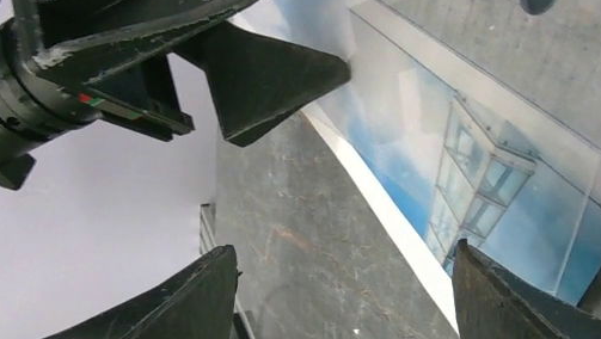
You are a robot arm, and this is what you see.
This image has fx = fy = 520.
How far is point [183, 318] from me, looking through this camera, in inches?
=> 4.0 in.
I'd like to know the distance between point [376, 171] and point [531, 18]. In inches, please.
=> 4.3 in.
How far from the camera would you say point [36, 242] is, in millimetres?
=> 673 mm.
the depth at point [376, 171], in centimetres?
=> 23.9 cm.
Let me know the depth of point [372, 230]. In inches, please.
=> 10.1 in.
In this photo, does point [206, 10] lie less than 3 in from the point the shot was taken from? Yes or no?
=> No.
